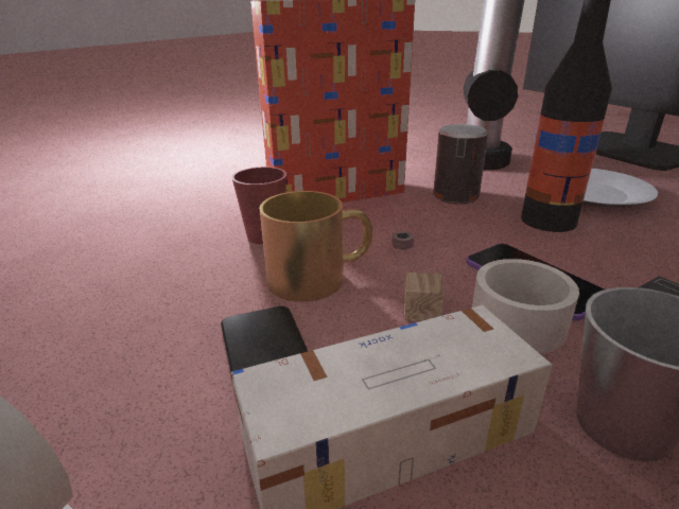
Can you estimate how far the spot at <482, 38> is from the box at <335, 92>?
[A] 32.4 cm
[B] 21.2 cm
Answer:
[A]
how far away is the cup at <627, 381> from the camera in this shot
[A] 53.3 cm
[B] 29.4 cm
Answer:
[B]
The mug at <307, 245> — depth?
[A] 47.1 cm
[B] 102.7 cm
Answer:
[A]
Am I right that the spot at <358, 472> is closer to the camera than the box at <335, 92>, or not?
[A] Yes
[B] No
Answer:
[A]
